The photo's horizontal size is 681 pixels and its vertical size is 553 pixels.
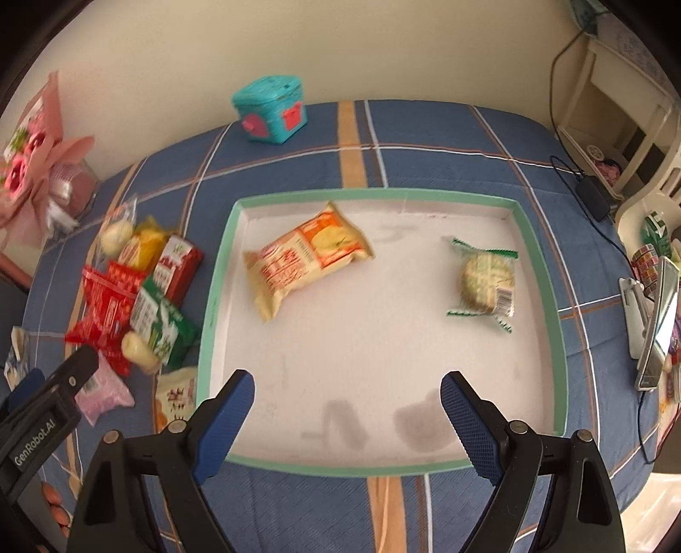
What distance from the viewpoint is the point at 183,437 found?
62 mm

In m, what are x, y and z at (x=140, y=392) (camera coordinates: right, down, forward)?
(-0.208, 0.095, 0.194)

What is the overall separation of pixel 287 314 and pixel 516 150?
393 millimetres

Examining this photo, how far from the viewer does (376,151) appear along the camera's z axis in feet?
0.90

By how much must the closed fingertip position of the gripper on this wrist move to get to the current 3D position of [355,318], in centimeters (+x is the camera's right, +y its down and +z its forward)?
(0.7, -2.2, 7.8)

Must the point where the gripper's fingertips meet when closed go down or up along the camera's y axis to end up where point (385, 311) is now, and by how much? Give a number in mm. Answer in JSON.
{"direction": "up", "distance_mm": 27}

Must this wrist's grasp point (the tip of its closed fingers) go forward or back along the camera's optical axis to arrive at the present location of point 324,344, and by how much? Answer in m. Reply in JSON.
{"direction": "forward", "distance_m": 0.072}

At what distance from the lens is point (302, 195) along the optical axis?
8.98 inches

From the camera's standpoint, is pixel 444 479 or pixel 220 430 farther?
pixel 444 479

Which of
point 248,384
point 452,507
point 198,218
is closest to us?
point 248,384

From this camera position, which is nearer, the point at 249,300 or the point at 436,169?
the point at 249,300

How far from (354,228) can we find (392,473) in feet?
0.61

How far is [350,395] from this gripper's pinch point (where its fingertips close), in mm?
67

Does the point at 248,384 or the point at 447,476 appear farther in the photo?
the point at 447,476

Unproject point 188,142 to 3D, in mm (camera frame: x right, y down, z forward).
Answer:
(-279, -280, 342)

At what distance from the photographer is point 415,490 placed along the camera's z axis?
0.509ft

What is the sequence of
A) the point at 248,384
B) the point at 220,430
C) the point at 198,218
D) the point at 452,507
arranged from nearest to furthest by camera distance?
the point at 220,430, the point at 248,384, the point at 452,507, the point at 198,218

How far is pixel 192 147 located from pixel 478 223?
44.4 centimetres

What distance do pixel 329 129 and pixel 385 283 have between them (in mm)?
245

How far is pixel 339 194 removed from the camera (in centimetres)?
22.8

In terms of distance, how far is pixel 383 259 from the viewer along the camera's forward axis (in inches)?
8.85

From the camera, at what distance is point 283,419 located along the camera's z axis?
0.598 ft

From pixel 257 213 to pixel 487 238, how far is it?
0.762 ft

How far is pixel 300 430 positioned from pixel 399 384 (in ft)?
0.27

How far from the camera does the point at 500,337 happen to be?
0.631 feet

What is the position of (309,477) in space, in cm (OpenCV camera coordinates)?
(-2.7, 13.5, 16.5)

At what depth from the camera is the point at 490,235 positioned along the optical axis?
0.23 m
